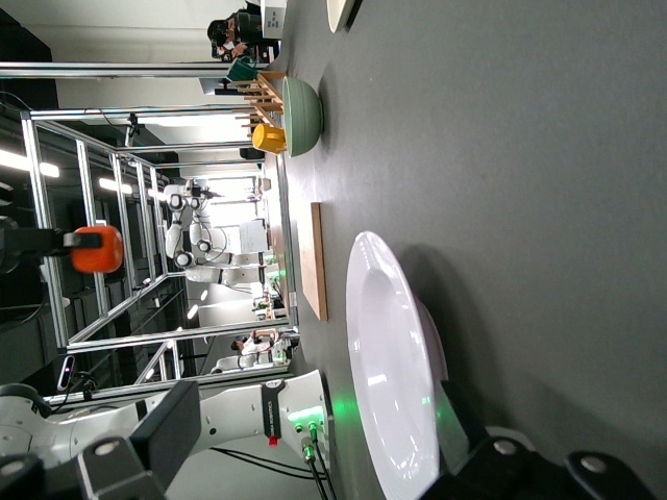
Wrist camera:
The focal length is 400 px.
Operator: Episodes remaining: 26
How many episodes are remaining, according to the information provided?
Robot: 26 episodes
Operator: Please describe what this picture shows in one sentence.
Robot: The picture, which appears turned on its side, shows a grey tabletop with a shiny white dish, a wooden board and a pale green bowl, with white robot arms and metal frames in the background.
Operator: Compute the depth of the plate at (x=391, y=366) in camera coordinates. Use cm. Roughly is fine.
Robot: around 37 centimeters
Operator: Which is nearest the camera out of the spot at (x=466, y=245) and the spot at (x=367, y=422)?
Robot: the spot at (x=466, y=245)
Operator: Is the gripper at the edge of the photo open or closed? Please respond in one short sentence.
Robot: The gripper is open.
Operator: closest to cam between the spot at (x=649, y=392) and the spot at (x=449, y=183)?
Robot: the spot at (x=649, y=392)
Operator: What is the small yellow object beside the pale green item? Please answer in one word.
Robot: Mug
